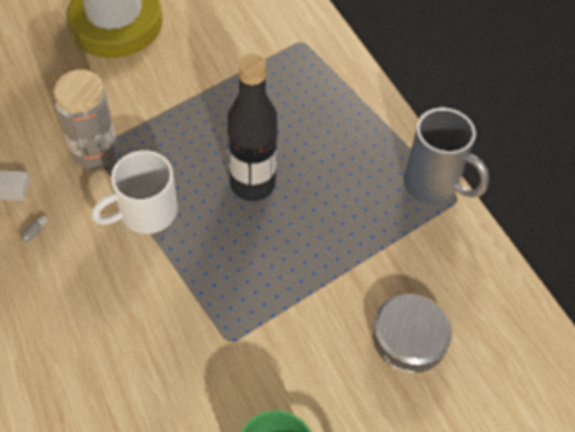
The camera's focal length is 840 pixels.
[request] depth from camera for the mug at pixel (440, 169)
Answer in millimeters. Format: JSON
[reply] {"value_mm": 1029}
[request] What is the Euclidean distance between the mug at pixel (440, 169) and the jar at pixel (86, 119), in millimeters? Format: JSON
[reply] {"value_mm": 433}
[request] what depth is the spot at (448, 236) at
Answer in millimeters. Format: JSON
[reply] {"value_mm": 1072}
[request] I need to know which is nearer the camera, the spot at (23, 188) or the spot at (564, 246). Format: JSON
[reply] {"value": "spot at (23, 188)"}
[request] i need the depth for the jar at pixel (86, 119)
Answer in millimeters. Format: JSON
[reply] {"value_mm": 1010}
